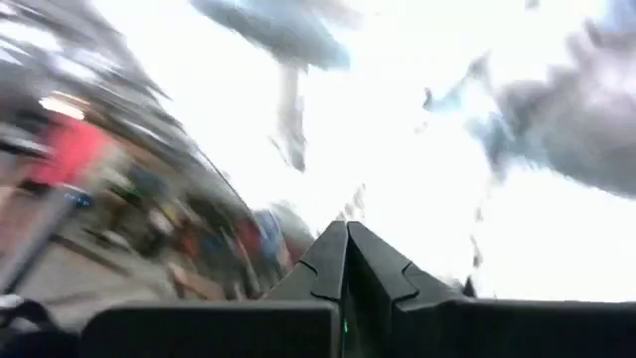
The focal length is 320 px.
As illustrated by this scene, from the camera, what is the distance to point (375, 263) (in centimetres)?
7.4

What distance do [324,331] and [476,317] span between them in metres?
0.017

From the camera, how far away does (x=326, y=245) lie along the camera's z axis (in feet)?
0.280

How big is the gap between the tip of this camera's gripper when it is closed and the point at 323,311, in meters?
0.075

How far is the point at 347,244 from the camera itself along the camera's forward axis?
0.088 metres

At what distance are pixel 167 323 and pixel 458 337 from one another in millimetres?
34

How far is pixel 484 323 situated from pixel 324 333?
1.8cm

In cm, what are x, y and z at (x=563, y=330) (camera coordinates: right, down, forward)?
(2.7, 1.7, 3.6)

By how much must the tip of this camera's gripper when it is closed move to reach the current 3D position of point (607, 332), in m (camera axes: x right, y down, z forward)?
(0.022, -0.002, -0.074)

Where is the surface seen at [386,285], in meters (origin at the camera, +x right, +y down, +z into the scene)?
(0.013, 0.021, 0.065)

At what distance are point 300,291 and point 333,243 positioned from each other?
0.026 m

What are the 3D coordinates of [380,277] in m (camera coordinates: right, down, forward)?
(0.013, 0.020, 0.068)

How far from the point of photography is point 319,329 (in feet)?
0.117

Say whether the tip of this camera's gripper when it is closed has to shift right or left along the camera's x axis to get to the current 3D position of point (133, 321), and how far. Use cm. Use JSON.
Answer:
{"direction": "left", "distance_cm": 3.1}

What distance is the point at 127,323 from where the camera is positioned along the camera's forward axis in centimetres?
3.5

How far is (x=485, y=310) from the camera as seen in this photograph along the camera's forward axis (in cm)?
3.5

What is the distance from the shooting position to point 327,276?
68 mm

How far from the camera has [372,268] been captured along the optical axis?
0.238 feet

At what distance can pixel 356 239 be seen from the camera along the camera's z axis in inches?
3.53
